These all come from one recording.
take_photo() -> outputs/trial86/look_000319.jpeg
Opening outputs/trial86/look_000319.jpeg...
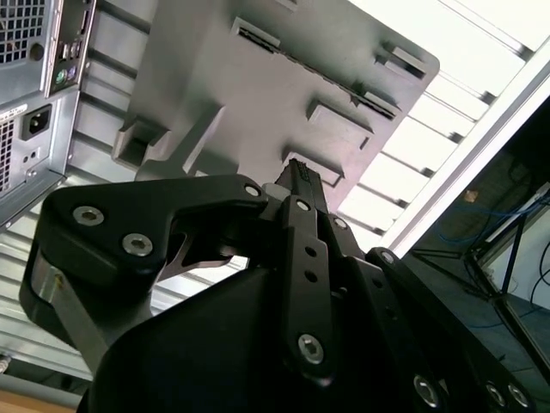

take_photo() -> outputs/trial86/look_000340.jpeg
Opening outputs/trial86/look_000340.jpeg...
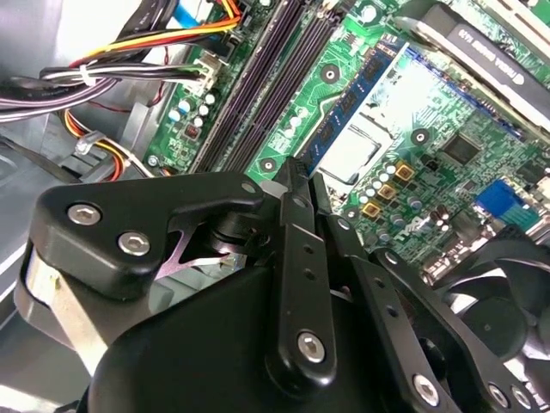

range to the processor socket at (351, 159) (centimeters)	23.6
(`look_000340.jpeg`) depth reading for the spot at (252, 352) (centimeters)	6.8
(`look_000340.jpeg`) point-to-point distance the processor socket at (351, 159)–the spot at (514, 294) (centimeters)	12.3
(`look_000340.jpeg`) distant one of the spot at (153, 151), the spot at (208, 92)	spot at (153, 151)
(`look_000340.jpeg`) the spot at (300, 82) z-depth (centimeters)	21.4
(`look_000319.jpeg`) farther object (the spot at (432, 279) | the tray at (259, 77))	spot at (432, 279)
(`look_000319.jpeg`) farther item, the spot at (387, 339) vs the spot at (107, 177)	spot at (107, 177)
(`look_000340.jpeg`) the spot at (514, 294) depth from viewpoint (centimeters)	18.5
